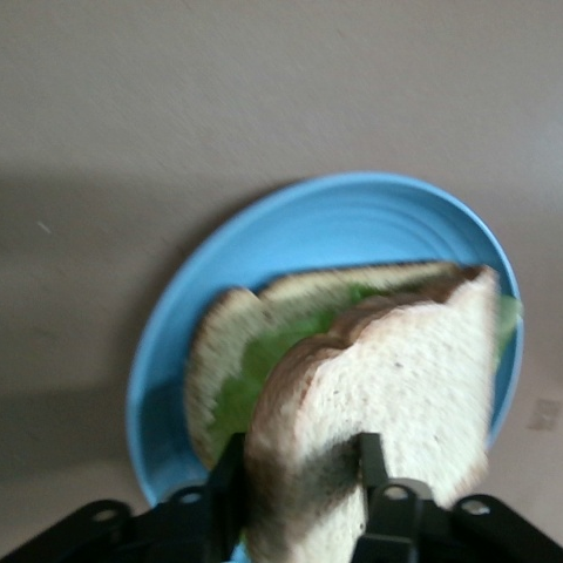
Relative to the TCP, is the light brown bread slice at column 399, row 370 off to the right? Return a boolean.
true
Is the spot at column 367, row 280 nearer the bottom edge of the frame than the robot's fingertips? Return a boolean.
false
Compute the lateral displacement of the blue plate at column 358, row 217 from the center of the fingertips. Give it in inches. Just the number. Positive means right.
0.8
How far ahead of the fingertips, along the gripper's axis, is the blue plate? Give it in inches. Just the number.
2.1
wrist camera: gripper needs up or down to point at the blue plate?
up
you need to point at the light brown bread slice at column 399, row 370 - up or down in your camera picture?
up
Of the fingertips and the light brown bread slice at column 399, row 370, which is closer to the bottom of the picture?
the fingertips
